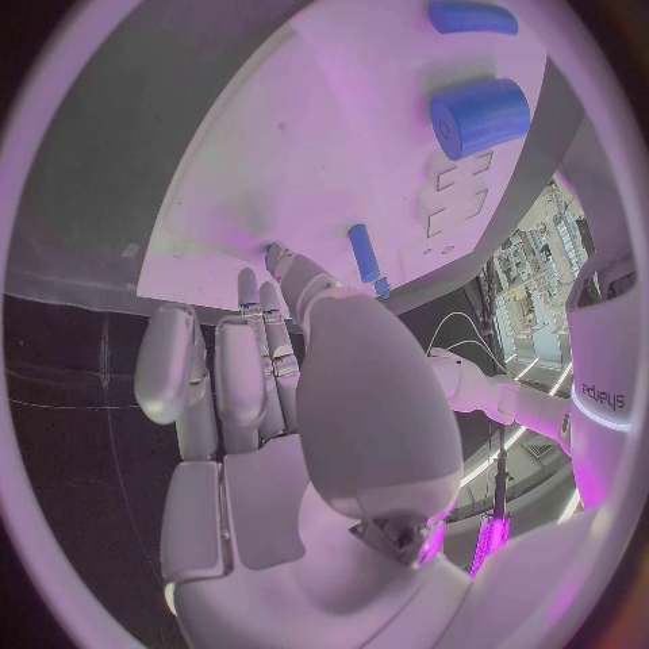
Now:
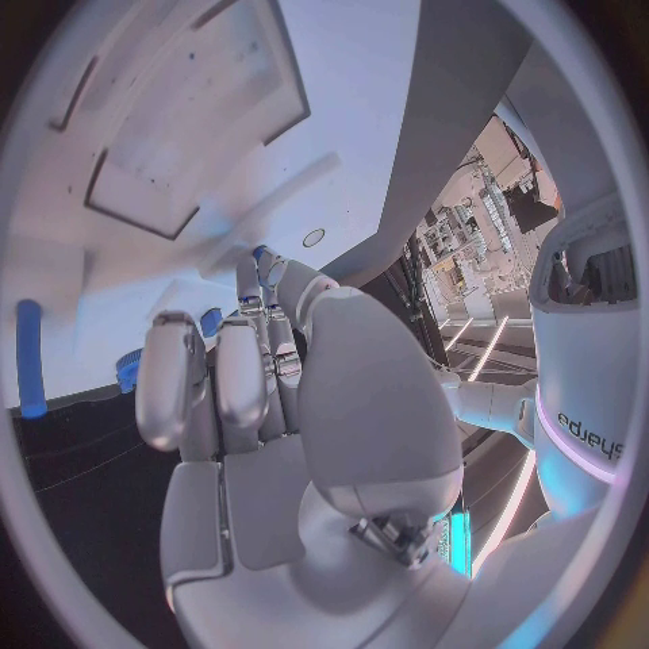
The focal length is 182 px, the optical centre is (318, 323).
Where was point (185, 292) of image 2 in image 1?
[386, 261]
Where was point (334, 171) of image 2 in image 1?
[468, 221]
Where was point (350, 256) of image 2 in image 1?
[452, 265]
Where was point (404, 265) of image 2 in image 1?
[480, 284]
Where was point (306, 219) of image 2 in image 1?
[448, 240]
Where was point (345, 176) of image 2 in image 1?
[470, 223]
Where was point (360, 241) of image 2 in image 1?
[461, 256]
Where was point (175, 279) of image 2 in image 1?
[390, 252]
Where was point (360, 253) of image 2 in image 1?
[457, 265]
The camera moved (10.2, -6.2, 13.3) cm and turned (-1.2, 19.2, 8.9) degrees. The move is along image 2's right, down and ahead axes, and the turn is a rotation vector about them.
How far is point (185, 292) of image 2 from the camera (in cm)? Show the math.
Match in image 1: (386, 261)
Lens distortion: too large to triangulate
Depth ≈ 11.9 cm
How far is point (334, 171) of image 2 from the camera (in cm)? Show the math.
Match in image 1: (468, 221)
Lens distortion: too large to triangulate
Depth ≈ 10.1 cm
